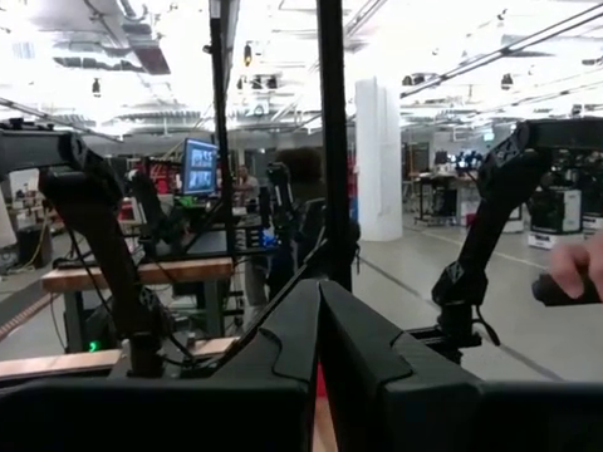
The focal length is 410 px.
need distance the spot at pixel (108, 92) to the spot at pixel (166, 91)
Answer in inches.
28 inches.
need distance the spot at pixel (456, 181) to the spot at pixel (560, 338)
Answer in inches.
127 inches.
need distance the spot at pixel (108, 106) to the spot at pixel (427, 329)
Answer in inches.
206 inches.
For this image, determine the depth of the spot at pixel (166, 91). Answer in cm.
506 centimeters.
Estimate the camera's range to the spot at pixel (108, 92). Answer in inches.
196 inches.
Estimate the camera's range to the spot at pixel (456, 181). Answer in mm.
5866 millimeters.
